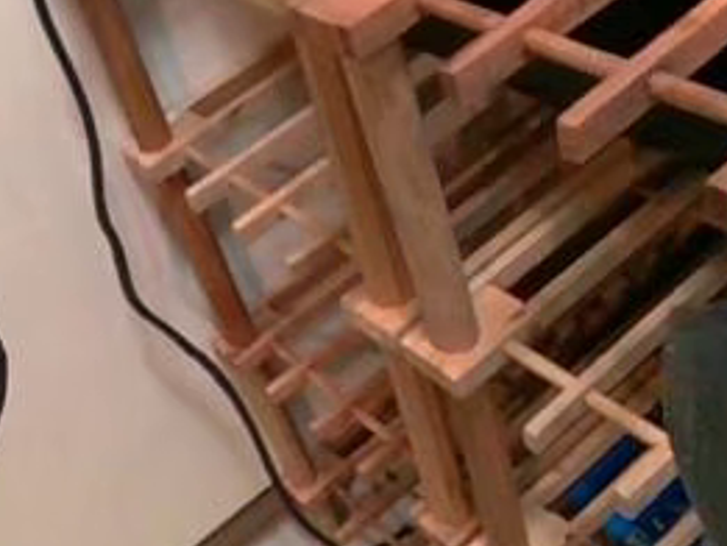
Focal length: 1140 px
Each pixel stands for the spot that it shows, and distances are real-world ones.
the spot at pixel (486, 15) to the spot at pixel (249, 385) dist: 48.2 centimeters
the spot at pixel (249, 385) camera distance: 80.2 centimeters
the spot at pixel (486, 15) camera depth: 36.4 centimeters
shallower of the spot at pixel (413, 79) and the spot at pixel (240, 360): The spot at pixel (413, 79)
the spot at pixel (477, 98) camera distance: 36.3 centimeters
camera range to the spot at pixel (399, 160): 43.6 centimeters
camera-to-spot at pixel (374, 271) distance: 51.6 centimeters
